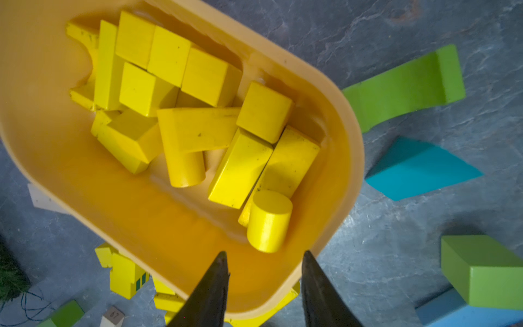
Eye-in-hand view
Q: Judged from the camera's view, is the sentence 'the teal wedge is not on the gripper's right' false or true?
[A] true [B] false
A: B
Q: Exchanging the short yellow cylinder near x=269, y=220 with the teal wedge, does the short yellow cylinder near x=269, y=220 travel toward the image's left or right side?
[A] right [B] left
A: A
